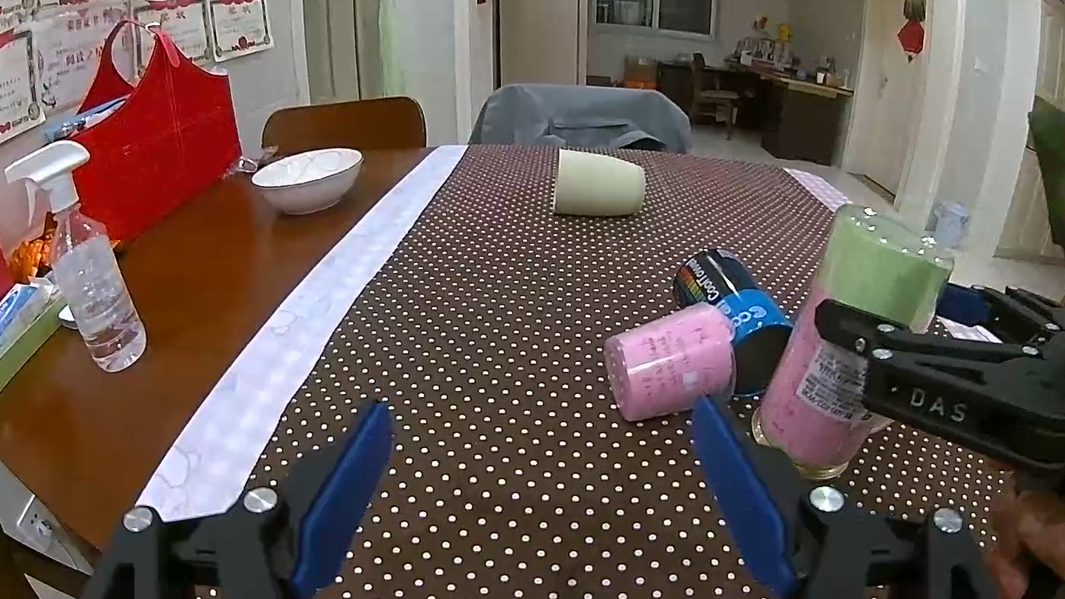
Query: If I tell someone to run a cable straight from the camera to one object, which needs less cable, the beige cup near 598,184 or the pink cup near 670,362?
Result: the pink cup
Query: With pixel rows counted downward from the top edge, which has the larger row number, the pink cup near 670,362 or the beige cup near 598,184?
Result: the pink cup
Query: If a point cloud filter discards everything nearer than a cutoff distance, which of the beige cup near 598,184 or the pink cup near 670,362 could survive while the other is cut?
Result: the beige cup
